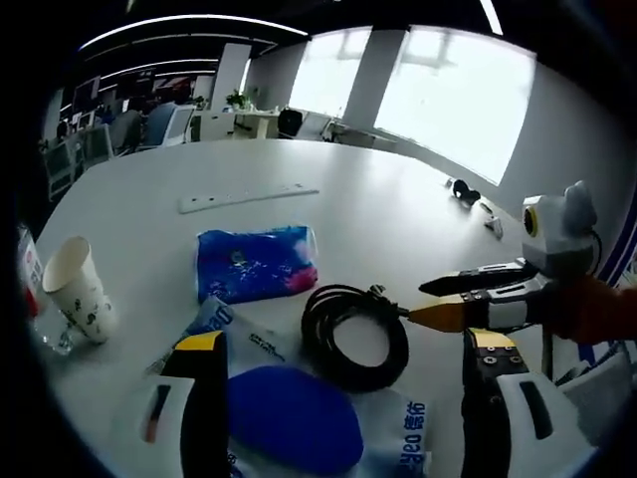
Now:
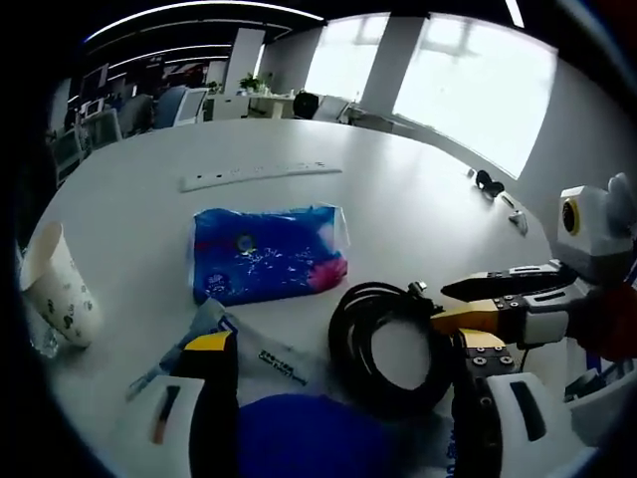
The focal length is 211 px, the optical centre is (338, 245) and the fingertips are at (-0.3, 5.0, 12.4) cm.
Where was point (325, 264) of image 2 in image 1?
[300, 272]
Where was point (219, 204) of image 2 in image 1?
[215, 225]
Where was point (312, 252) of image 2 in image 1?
[289, 263]
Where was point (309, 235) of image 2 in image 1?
[286, 250]
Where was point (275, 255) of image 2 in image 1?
[261, 265]
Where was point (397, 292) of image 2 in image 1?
[358, 292]
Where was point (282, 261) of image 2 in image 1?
[266, 270]
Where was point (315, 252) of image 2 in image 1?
[291, 263]
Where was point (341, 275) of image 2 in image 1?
[313, 280]
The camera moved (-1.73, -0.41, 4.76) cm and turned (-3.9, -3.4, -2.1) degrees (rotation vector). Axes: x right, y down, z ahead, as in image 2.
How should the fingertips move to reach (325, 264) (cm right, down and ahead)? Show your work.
Match in image 1: (300, 272)
Lens distortion: small
Without the rotation = (300, 272) rotated by (3.9, 3.4, 2.1) degrees = (312, 256)
Shift in x = 312 - 325 = -13 px
Pixels from centre = 312 - 338 = -26 px
Depth = (focal length * move right - pixels from centre * move ahead) / shift = (211 * (-1.73) - (-26) * 4.76) / (-13) = (-365.03 - (-123.76)) / (-13) = -241.27 / (-13) = 18.6 cm
Right of the camera = (x - centre x) * depth / focal length = (325 - 338) * 18.6 / 211 = -1.1 cm
Down from the camera = (y - centre y) * depth / focal length = (264 - 245) * 18.6 / 211 = 1.7 cm
Offset = (right, down, depth) - fingertips = (-1.1, 1.7, 18.6) - (-0.3, 5.0, 12.4) = (-0.8, -3.3, 6.2) cm
Between the fingers? no
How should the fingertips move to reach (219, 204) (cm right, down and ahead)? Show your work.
Match in image 1: (215, 225)
Lens distortion: too large to triangulate
Estimated depth ≈ 22.7 cm
Right of the camera ≈ -14.7 cm
Down from the camera ≈ -5.0 cm
Offset = (right, down, depth) - fingertips = (-14.7, -5.0, 22.7) - (-0.3, 5.0, 12.4) = (-14.4, -10.0, 10.3) cm
Between the fingers? no
